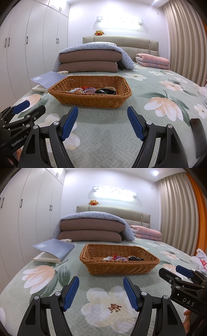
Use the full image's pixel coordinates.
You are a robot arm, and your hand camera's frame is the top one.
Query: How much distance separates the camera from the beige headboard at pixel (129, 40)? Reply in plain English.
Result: Looks like 151.5 centimeters.
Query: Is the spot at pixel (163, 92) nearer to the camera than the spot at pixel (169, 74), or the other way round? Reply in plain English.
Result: the spot at pixel (163, 92)
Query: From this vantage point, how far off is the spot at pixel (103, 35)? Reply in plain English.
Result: About 156.1 centimeters from the camera.
